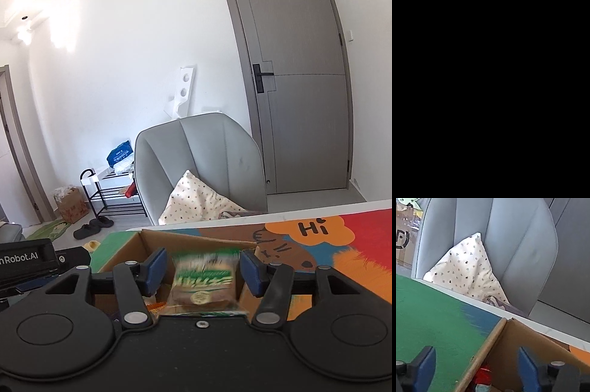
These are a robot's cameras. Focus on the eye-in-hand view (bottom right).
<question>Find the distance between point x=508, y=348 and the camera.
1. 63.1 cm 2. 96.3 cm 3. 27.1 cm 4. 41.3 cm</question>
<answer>3</answer>
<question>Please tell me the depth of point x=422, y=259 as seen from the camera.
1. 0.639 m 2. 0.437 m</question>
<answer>1</answer>
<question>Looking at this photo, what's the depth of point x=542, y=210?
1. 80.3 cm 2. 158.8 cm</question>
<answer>1</answer>
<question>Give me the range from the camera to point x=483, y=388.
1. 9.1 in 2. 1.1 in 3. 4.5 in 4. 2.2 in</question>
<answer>1</answer>
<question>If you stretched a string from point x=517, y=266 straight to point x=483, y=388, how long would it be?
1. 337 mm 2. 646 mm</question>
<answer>2</answer>
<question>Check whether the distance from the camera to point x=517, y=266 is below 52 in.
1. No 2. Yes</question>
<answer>2</answer>
